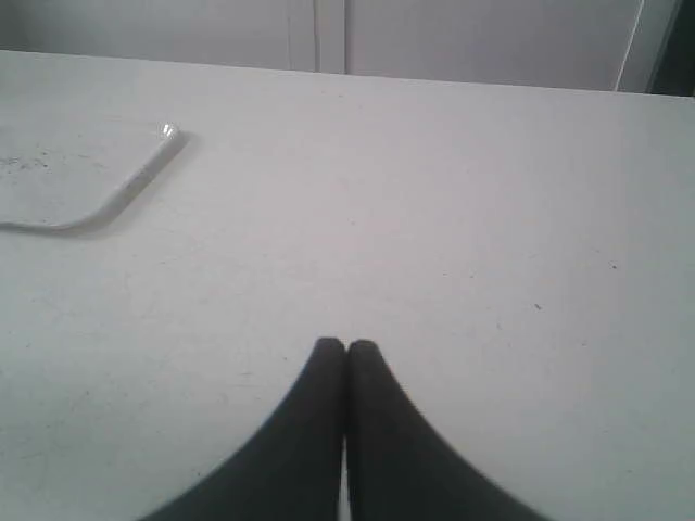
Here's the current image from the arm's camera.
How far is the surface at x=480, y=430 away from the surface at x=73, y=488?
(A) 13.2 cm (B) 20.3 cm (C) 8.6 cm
(B)

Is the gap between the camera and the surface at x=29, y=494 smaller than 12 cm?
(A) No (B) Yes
(A)

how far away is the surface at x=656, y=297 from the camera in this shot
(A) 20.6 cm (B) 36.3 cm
(B)

